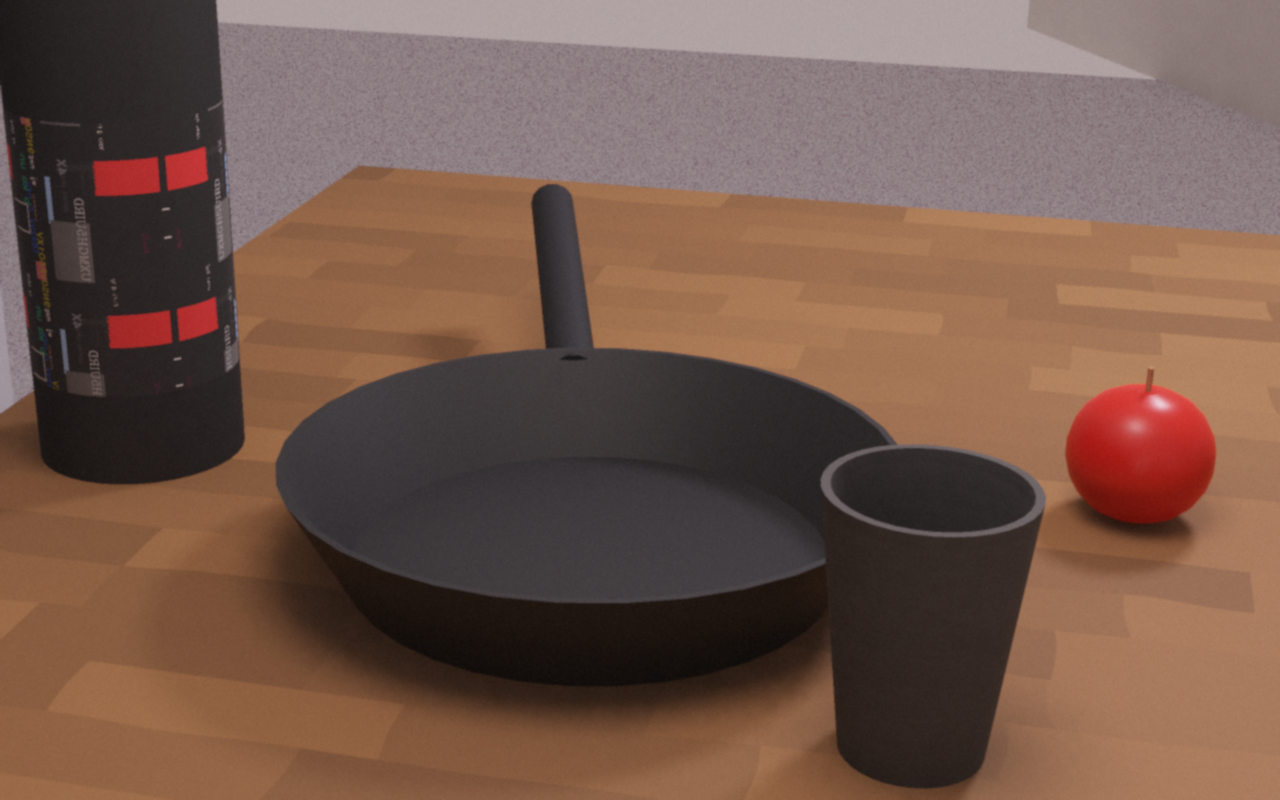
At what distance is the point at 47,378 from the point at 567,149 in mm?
3306

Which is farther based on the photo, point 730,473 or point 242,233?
point 242,233

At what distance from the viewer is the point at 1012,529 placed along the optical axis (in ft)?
1.781

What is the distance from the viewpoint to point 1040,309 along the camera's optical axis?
102.0 cm

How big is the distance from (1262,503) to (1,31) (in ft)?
1.814

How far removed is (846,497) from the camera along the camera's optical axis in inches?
23.22

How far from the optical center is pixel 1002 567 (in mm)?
548

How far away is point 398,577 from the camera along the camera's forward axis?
613 millimetres

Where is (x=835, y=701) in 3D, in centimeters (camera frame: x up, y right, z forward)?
(-9.7, 6.3, 59.3)

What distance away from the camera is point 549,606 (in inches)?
23.56

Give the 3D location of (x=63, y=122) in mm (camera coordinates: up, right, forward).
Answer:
(109, -226, 725)

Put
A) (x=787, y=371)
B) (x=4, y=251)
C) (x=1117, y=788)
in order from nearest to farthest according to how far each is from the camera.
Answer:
(x=1117, y=788) → (x=787, y=371) → (x=4, y=251)

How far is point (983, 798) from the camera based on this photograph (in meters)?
0.576

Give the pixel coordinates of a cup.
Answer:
(923,604)

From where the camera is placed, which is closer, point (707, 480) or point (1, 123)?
point (707, 480)

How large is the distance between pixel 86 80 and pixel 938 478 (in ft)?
1.200

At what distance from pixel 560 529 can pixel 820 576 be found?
143mm

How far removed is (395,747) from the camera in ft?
1.959
